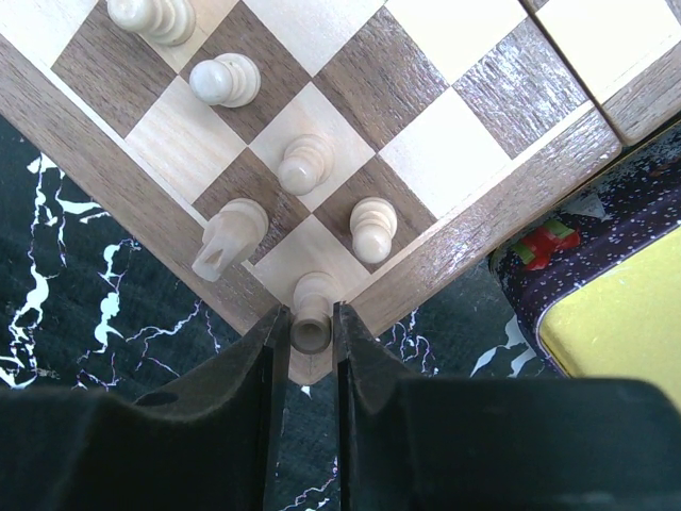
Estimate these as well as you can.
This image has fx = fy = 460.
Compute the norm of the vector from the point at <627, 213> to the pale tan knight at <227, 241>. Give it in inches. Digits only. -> 5
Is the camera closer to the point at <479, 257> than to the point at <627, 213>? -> No
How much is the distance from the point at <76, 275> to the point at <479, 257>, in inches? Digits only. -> 7
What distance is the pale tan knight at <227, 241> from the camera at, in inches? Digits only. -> 5
